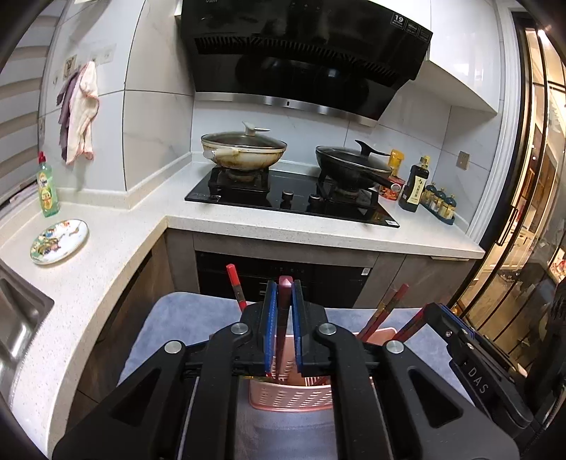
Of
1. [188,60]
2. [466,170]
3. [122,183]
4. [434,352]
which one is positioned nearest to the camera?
[434,352]

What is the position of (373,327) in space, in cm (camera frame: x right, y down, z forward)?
(10.3, 11.3, 21.8)

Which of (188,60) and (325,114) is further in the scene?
(325,114)

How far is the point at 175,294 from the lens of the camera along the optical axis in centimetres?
41.6

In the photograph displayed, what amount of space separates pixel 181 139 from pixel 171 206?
18.08 inches

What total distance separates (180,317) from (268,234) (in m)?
0.322

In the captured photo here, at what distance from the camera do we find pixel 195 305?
401mm

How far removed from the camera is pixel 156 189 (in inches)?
26.84

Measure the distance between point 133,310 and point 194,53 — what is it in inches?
36.92

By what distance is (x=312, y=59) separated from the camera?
26.56 inches

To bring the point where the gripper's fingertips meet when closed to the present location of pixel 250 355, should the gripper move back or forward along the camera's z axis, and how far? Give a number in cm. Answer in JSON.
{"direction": "back", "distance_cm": 6.6}

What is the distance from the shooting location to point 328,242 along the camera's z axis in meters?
0.619

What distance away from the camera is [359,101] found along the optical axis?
83.1cm

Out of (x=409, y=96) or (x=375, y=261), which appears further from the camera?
(x=409, y=96)

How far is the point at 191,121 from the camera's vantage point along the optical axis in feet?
3.059

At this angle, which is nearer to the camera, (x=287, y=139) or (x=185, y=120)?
(x=185, y=120)

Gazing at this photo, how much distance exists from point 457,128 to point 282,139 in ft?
3.451

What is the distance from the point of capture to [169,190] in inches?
27.08

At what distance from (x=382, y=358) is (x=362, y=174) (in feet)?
2.399

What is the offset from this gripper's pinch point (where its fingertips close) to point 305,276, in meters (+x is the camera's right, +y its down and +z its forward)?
(0.072, 0.121, 0.575)

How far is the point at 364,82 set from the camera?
738mm

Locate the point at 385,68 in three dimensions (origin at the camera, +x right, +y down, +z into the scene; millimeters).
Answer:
(378, -601, 581)

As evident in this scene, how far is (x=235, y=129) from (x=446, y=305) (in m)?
1.471

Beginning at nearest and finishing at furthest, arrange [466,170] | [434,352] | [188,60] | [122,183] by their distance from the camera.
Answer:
[434,352] < [122,183] < [188,60] < [466,170]

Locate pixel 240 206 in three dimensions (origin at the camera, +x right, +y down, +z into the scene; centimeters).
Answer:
(-13.6, -7.2, 66.6)

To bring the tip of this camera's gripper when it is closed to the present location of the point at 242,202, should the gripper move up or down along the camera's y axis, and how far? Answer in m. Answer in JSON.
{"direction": "up", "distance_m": 0.122}

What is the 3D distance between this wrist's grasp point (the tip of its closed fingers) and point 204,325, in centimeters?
31.6
